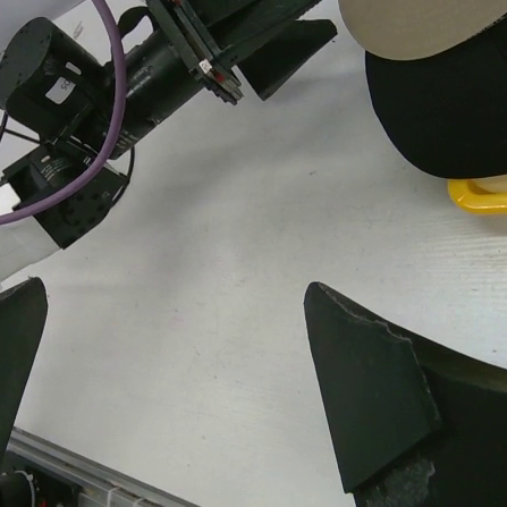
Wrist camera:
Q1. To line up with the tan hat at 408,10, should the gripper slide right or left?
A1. right

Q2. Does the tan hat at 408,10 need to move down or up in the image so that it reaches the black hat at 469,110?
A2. down

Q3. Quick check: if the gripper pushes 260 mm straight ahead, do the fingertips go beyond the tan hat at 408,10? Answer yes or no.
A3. yes

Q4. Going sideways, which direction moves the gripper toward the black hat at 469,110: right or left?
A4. right

